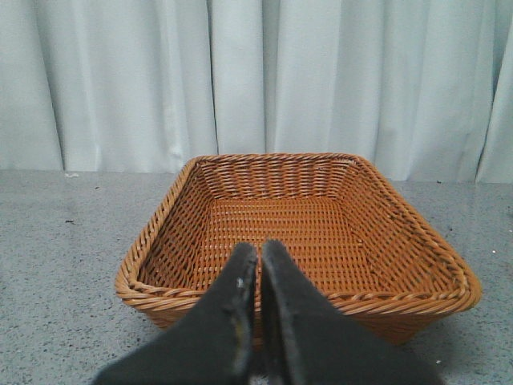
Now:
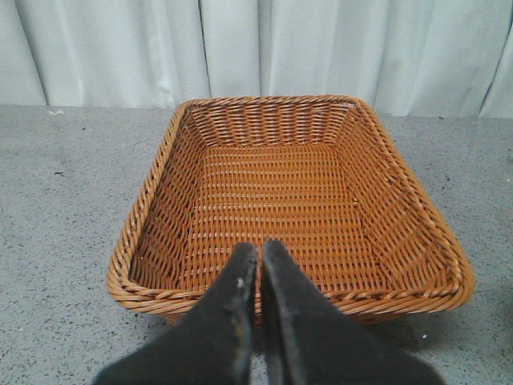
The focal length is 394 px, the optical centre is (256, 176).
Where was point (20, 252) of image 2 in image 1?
[25, 284]
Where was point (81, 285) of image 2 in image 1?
[84, 313]
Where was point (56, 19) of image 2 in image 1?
[83, 92]
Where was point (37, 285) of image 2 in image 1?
[39, 313]
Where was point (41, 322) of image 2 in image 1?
[40, 344]
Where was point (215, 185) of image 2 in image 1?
[221, 229]
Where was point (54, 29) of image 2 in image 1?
[79, 101]
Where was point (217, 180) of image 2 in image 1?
[223, 225]
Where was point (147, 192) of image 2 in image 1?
[157, 220]
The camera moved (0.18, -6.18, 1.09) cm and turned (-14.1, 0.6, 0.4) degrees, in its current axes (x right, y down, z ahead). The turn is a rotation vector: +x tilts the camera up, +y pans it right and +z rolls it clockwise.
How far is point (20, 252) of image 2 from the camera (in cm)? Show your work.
In image 1: (25, 284)
Lens distortion: small
Corrected for the turn = (25, 284) rotated by (14.1, -0.6, -0.4) degrees = (28, 186)
Shift in y = 186 - 252 = -66 px
Pixels from centre = 186 - 176 = 10 px
Depth = (focal length * move down - pixels from centre * move ahead) / shift = (394 * (-6.18) - 10 * 1.09) / (-66) = (-2434.92 - 10.9) / (-66) = -2445.82 / (-66) = 37.1 cm
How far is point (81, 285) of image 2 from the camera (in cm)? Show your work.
In image 1: (84, 313)
Lens distortion: small
Corrected for the turn = (84, 313) rotated by (14.1, -0.6, -0.4) degrees = (89, 212)
Shift in y = 212 - 285 = -73 px
Pixels from centre = 212 - 176 = 36 px
Depth = (focal length * move down - pixels from centre * move ahead) / shift = (394 * (-6.18) - 36 * 1.09) / (-73) = (-2434.92 - 39.24) / (-73) = -2474.16 / (-73) = 33.9 cm
